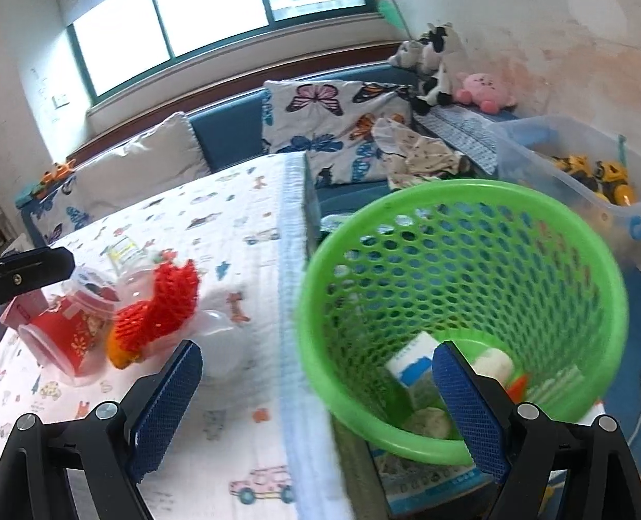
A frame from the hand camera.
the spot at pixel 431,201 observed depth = 0.319 m
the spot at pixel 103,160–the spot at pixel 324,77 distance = 1.011 m
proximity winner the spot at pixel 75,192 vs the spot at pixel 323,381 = the spot at pixel 323,381
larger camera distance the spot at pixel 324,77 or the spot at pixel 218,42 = the spot at pixel 218,42
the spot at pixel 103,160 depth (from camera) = 1.087 m
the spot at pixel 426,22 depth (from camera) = 1.118 m
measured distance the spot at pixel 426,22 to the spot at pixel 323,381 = 1.577 m
